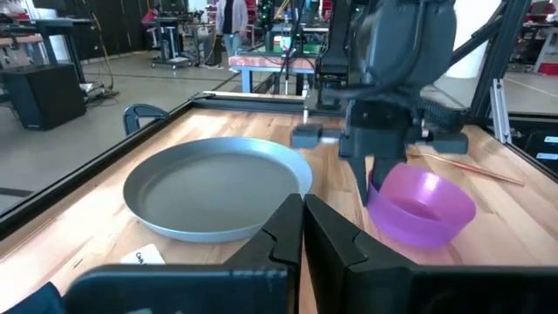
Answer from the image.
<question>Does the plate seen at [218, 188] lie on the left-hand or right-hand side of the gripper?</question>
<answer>Left</answer>
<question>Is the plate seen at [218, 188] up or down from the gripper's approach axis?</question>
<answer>Down</answer>
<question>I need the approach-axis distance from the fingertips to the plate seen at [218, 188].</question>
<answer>Approximately 282 millimetres</answer>
